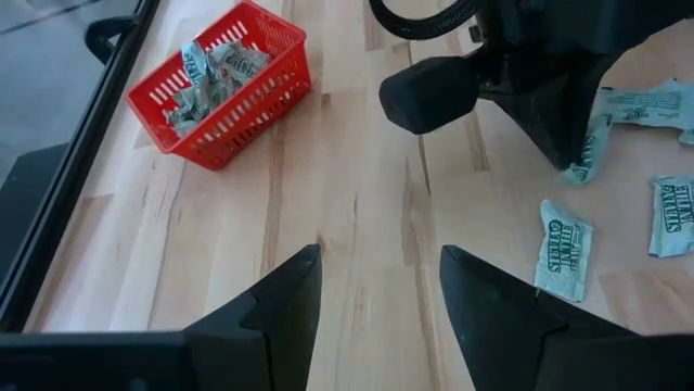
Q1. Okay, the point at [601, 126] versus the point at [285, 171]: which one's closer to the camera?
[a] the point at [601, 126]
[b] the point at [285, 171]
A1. [a]

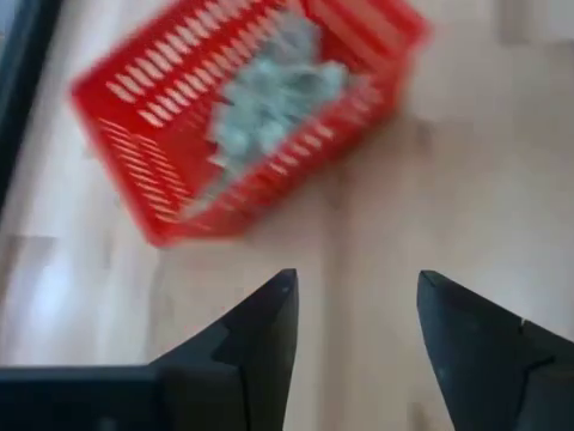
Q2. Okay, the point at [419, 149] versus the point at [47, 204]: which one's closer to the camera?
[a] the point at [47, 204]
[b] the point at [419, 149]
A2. [b]

